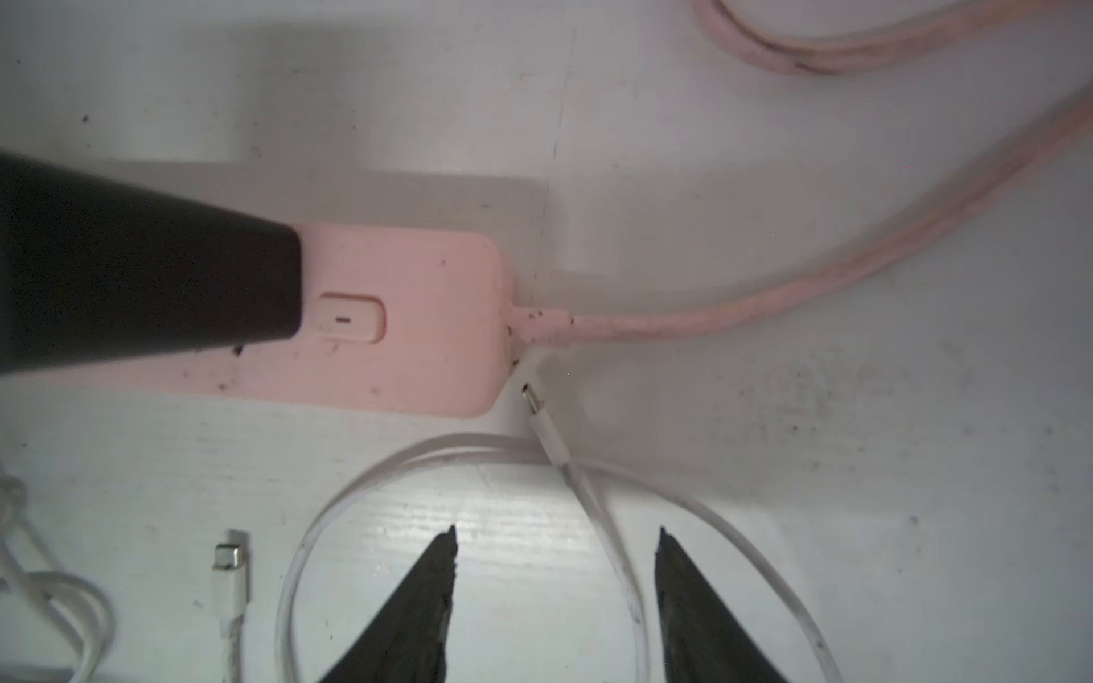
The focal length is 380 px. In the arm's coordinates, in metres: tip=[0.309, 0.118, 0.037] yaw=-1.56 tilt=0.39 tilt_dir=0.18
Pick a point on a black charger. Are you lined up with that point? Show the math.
Black charger: pixel (147, 266)
Spot straight below the gripper: (559, 495)
Error right in the picture ~ -0.061 m
Error up in the picture ~ 0.064 m
Picture right, in the arm's axes = (cos(yaw), sin(yaw)) = (cos(-1.56), sin(-1.56)) = (0.011, -1.000)
Picture up, in the arm's axes = (-sin(yaw), cos(yaw)) = (1.000, 0.011)
Move = error right * picture right + error up * picture up = -0.061 * (0.011, -1.000) + 0.064 * (1.000, 0.011) = (0.063, 0.062) m
New position = tip + move = (0.309, 0.118) + (0.063, 0.062) = (0.372, 0.180) m
Length of the move = sqrt(0.063**2 + 0.062**2) = 0.088 m
Lined up (within 0.02 m)? 0.088 >= 0.02, so no
